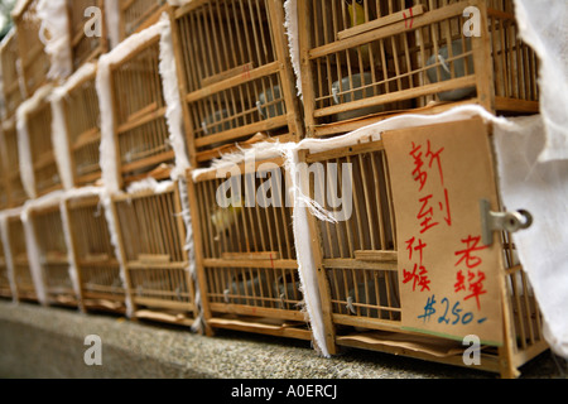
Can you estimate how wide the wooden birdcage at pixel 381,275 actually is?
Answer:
8.8 inches
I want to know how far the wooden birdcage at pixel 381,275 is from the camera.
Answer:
31.5 inches
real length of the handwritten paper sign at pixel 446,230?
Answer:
7.2 inches
